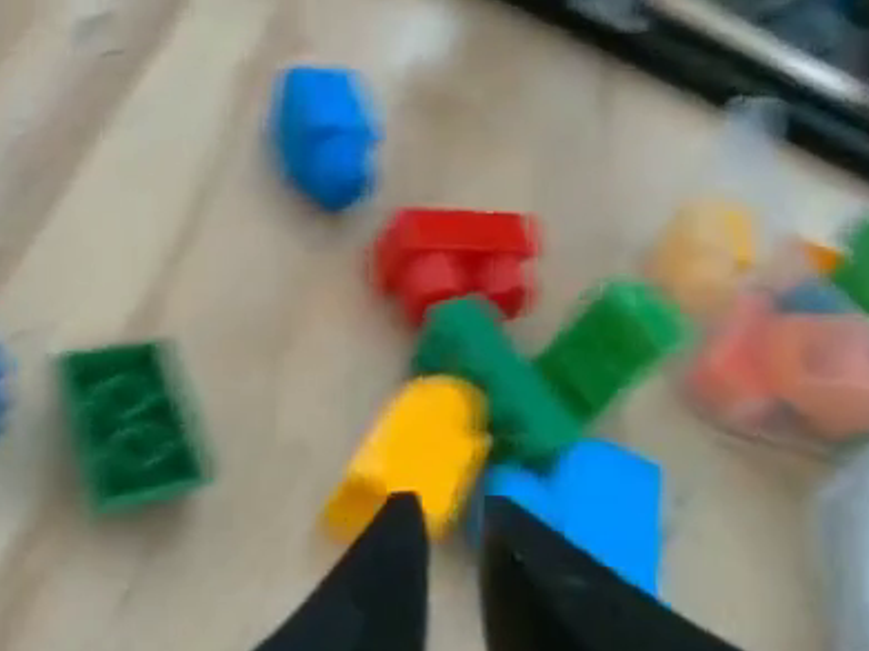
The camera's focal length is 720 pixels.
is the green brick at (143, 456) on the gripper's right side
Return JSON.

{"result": false}

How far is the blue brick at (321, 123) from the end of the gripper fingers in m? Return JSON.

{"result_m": 0.214}

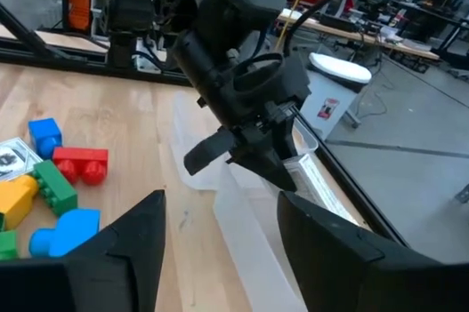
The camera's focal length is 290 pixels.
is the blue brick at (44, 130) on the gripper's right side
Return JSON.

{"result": false}

